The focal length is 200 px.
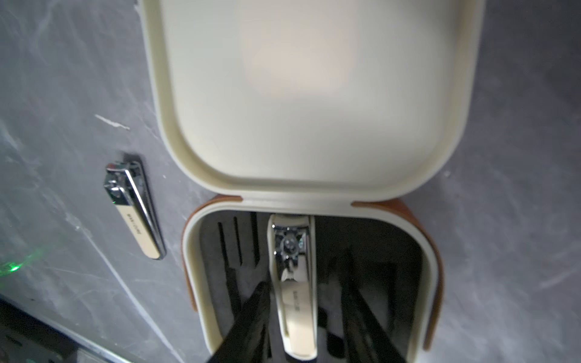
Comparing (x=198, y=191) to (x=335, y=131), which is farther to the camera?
(x=198, y=191)

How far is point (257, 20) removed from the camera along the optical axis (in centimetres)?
7.4

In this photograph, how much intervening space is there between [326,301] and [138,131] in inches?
4.76

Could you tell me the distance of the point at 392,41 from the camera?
0.233 ft

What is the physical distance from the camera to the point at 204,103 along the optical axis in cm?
8.7

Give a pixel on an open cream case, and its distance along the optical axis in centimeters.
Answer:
(314, 94), 7.9 centimeters

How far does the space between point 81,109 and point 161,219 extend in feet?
0.21

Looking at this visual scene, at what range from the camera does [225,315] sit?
0.11 m

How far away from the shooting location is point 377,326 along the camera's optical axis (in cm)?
6.7

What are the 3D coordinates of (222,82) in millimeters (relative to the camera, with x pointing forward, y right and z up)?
(83, -29, 37)

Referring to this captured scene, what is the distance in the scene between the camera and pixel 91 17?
8.6 cm

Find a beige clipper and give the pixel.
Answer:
(298, 314)

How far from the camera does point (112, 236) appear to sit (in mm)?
126

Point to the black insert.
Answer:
(374, 239)

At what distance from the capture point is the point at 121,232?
0.12 meters

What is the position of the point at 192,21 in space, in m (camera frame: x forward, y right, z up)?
(0.078, -0.039, 0.057)

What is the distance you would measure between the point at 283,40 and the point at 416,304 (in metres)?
0.12

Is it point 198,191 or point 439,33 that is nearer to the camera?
point 439,33

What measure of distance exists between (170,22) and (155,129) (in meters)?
0.04

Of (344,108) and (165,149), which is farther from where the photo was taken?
(165,149)
